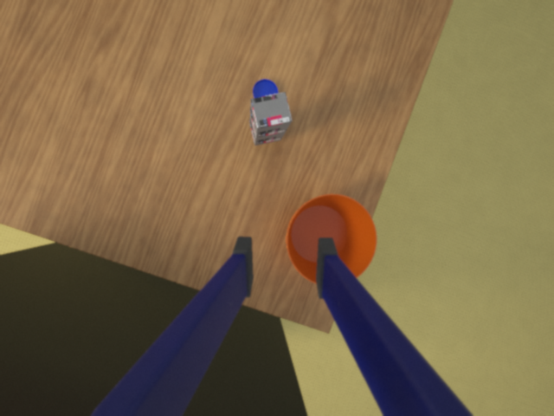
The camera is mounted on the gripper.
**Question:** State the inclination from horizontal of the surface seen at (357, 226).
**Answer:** 75°

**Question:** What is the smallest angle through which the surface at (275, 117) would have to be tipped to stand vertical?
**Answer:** 90°

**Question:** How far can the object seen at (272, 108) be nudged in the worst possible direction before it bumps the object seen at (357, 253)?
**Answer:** 127 millimeters

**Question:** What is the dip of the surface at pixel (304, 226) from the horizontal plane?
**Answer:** 0°

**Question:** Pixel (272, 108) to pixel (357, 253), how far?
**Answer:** 314 millimeters

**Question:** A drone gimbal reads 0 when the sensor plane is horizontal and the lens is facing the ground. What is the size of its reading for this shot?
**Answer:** 6°

